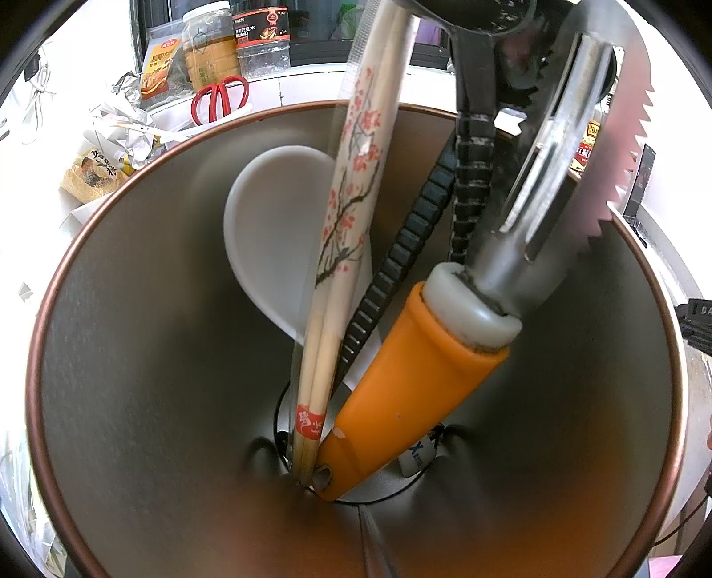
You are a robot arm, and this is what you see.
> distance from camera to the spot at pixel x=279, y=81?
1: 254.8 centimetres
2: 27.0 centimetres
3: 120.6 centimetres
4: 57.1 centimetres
2
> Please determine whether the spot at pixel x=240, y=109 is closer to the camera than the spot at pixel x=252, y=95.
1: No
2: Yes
2
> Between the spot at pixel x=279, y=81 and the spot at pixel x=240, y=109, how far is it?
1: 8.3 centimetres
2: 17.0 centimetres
1
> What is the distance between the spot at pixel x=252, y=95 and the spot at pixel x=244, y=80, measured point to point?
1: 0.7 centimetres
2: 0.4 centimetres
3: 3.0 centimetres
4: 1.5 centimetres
3
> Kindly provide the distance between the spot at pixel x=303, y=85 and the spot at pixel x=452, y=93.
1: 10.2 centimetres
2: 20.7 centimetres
2
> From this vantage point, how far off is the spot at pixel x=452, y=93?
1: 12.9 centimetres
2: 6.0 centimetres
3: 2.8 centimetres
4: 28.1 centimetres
4
